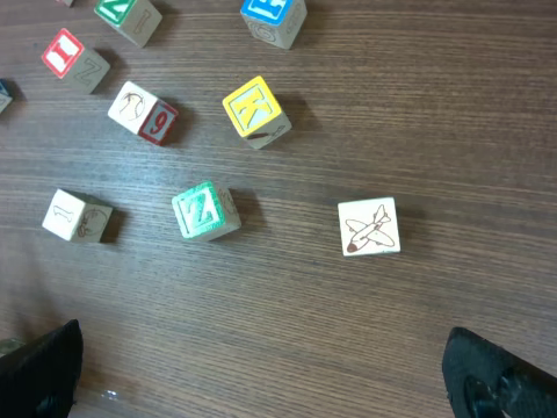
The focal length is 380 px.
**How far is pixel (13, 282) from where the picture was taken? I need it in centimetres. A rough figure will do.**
Approximately 30 centimeters.

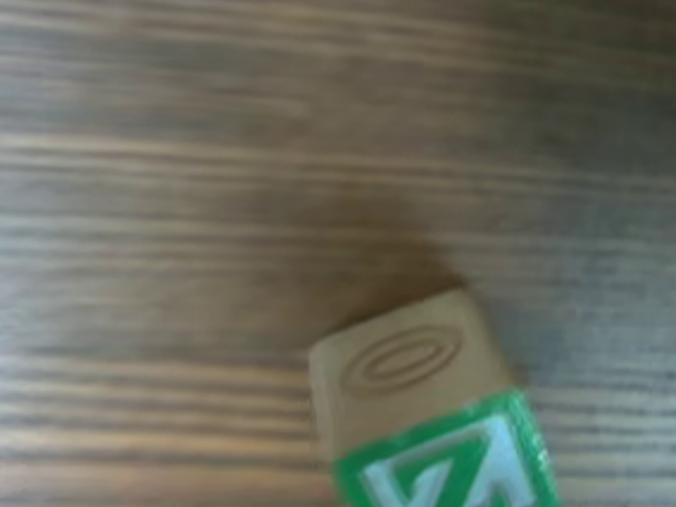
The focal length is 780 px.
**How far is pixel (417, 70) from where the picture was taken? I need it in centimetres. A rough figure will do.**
Approximately 12 centimeters.

